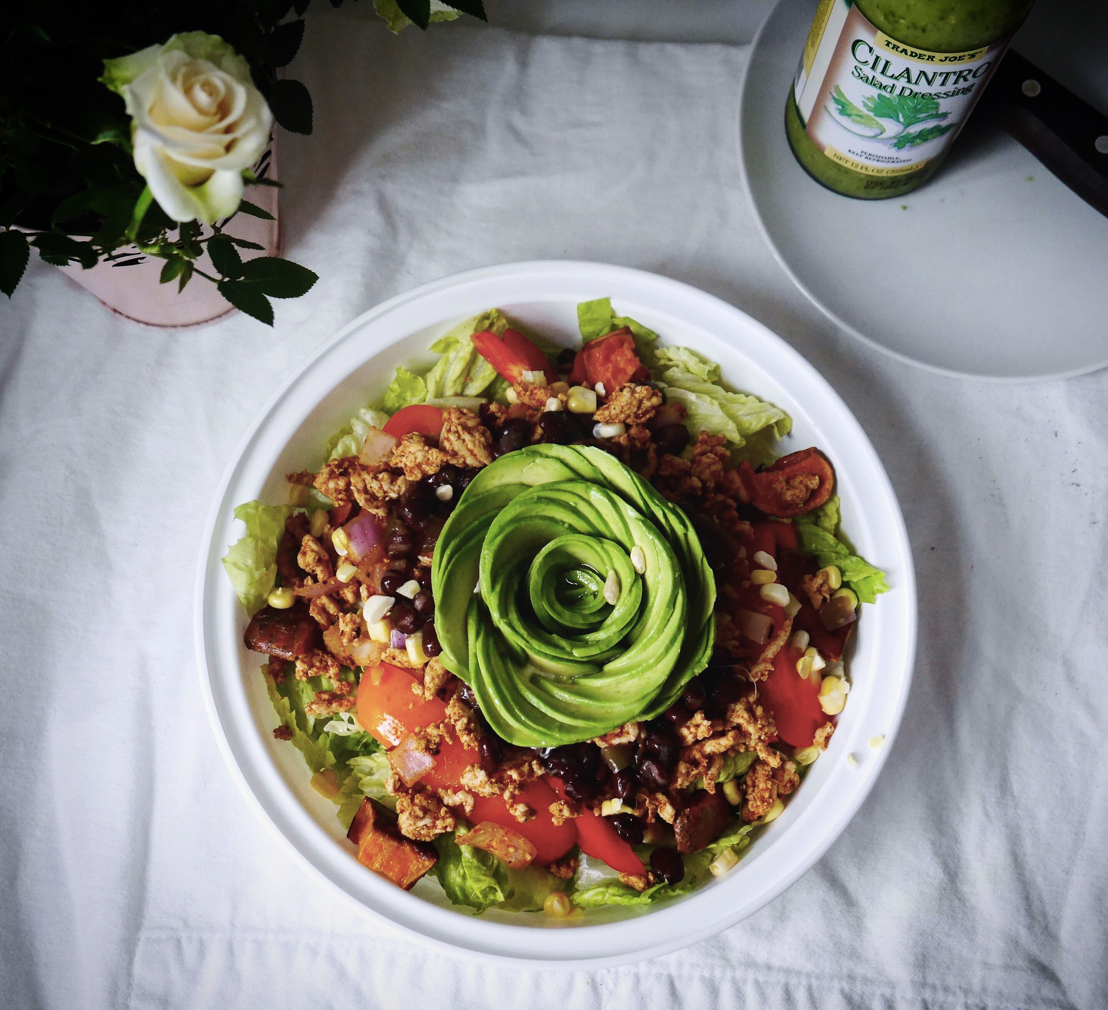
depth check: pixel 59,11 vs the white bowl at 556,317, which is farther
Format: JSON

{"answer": "white bowl at 556,317"}

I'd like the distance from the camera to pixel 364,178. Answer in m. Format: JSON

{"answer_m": 0.489}

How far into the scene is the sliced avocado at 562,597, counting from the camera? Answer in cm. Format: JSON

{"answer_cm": 39.6}

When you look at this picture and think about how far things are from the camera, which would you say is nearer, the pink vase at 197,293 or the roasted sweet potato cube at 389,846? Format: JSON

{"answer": "roasted sweet potato cube"}

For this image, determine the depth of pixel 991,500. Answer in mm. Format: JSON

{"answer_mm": 469}

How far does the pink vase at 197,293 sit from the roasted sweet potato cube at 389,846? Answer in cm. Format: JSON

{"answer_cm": 22.9}

